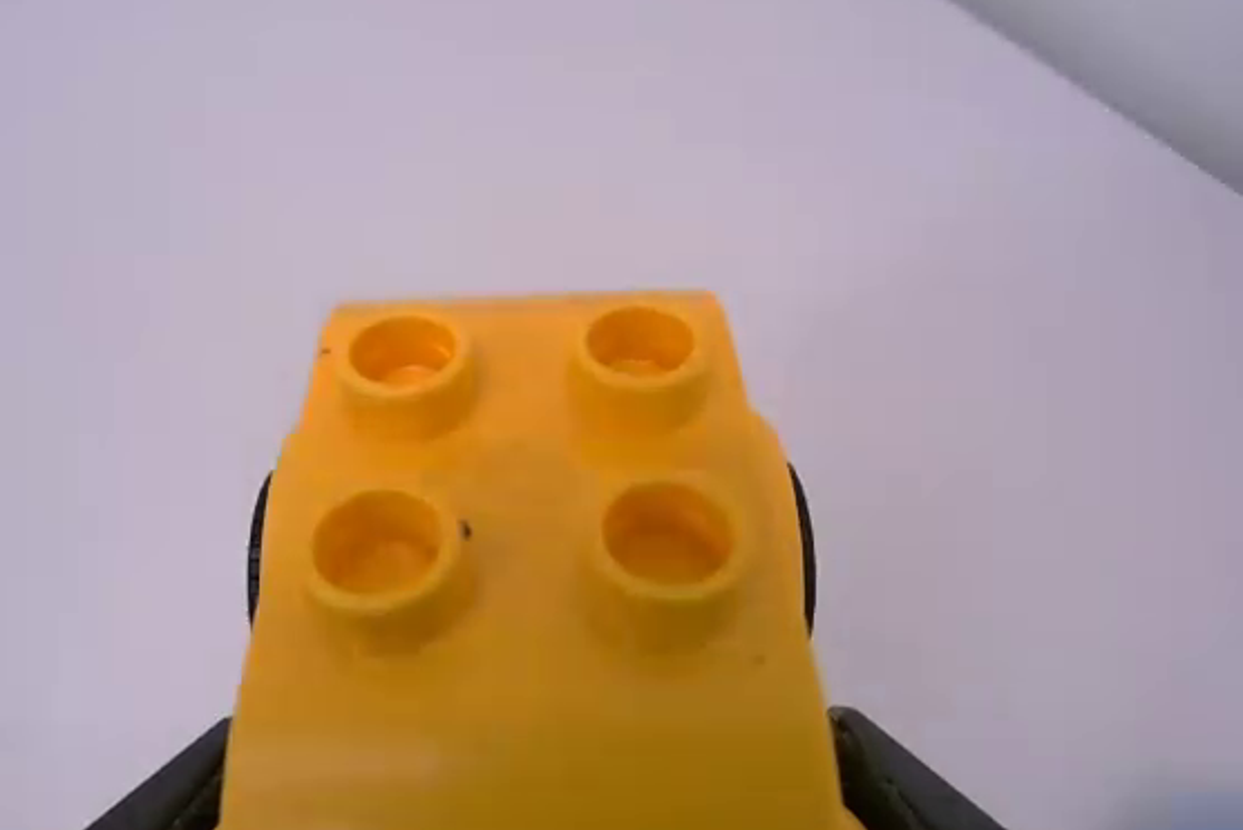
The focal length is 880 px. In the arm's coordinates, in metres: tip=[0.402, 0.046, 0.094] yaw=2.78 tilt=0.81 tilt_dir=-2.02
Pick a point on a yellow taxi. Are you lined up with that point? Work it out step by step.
Yellow taxi: pixel (528, 681)
Going straight down, the gripper lands at: (536, 765)
Offset right in the picture ≈ -0.004 m
Offset up in the picture ≈ 0.005 m
Picture right, in the arm's axes = (cos(yaw), sin(yaw)) = (cos(2.78), sin(2.78)) = (-0.935, 0.354)
Picture up, in the arm's axes = (-sin(yaw), cos(yaw)) = (-0.354, -0.935)
Move = offset right × picture right + offset up × picture up = -0.004 × (-0.935, 0.354) + 0.005 × (-0.354, -0.935) = (0.002, -0.006) m
Goal = tip + move = (0.402, 0.046) + (0.002, -0.006) = (0.404, 0.040) m
Distance to move = √(0.002² + (-0.006)²) = 0.006 m
Lined up (within 0.02 m)? 0.006 < 0.02, so yes
